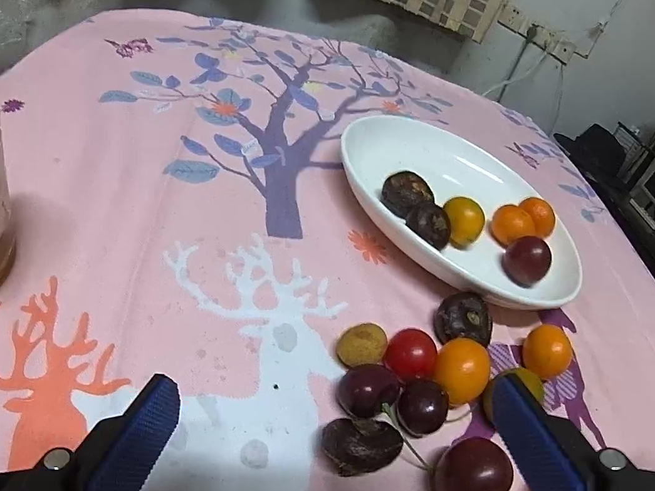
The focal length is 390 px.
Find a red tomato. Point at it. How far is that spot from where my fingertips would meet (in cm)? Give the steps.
Where the fingertips would meet: at (333, 372), depth ≈ 13.1 cm
Red tomato: at (410, 356), depth ≈ 19.7 cm
Ahead = object depth - fingertip depth = 19.7 - 13.1 = 6.6 cm
Right of the fingertips ≈ 4.0 cm
Down from the fingertips ≈ 0.9 cm
Straight-line distance = √(ahead² + right² + down²) = √(6.6² + 4.0² + 0.9²) = 7.8 cm
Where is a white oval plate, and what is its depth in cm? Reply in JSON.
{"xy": [376, 146], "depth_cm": 36.1}
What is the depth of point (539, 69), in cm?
107.2
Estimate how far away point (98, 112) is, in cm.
27.4
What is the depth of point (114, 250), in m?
0.198
